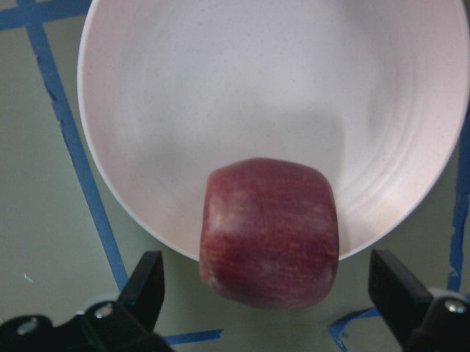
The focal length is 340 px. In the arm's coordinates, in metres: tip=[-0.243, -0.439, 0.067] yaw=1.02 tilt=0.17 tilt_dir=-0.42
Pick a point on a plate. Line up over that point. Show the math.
Plate: at (349, 89)
Where the gripper would land: (265, 258)
Error right in the picture: about 0.052 m
Error up in the picture: about 0.067 m
Picture right, in the arm's axes = (cos(yaw), sin(yaw)) = (cos(1.02), sin(1.02)) = (0.523, 0.852)
Picture up, in the arm's axes = (-sin(yaw), cos(yaw)) = (-0.852, 0.523)
Move = error right * picture right + error up * picture up = 0.052 * (0.523, 0.852) + 0.067 * (-0.852, 0.523) = (-0.030, 0.079) m
Target = tip + move = (-0.243, -0.439) + (-0.030, 0.079) = (-0.273, -0.360) m
Length of the move = sqrt((-0.030)^2 + 0.079^2) = 0.085 m
Lined up before the move (within 0.02 m)? 0.085 >= 0.02, so no
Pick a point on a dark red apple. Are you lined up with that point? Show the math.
Dark red apple: at (268, 256)
Where the gripper would land: (265, 258)
Error right in the picture: about 0.001 m
Error up in the picture: about 0.009 m
Picture right, in the arm's axes = (cos(yaw), sin(yaw)) = (cos(1.02), sin(1.02)) = (0.523, 0.852)
Picture up, in the arm's axes = (-sin(yaw), cos(yaw)) = (-0.852, 0.523)
Move = error right * picture right + error up * picture up = 0.001 * (0.523, 0.852) + 0.009 * (-0.852, 0.523) = (-0.007, 0.006) m
Target = tip + move = (-0.243, -0.439) + (-0.007, 0.006) = (-0.250, -0.433) m
Length of the move = sqrt((-0.007)^2 + 0.006^2) = 0.009 m
Lined up (within 0.02 m)? 0.009 < 0.02, so yes
